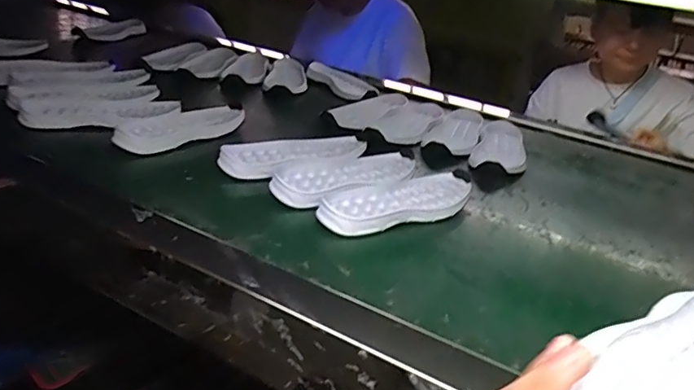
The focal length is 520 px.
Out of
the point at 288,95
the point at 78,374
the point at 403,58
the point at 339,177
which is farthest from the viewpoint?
the point at 403,58

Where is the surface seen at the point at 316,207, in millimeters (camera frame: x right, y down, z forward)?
(-33, 13, 581)

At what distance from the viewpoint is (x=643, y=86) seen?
3.887 ft

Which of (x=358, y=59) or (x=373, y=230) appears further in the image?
(x=358, y=59)

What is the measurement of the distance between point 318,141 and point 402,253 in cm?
27.3

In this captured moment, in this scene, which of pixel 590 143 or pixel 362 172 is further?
pixel 590 143

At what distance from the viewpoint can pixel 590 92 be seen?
4.099 feet

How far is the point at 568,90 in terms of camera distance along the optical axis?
1294 mm

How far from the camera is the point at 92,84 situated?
879 millimetres

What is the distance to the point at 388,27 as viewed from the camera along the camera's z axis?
1587 mm

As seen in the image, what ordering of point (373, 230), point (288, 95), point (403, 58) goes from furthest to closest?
point (403, 58) → point (288, 95) → point (373, 230)

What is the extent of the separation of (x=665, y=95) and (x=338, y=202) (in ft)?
3.21

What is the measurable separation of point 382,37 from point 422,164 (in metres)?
0.95

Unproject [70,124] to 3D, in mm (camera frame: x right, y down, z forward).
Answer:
(-367, -95, 730)

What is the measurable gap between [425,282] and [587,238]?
0.745 ft

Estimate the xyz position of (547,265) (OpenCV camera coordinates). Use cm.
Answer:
(20.2, 7.1, 51.5)

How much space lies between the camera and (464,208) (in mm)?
611

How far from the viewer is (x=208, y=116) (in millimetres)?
795

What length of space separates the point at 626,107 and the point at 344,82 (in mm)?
709

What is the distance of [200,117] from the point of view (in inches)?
31.00

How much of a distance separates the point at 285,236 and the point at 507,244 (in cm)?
23.5

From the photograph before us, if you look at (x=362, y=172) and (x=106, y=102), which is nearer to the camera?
(x=362, y=172)

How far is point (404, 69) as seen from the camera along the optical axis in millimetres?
1615
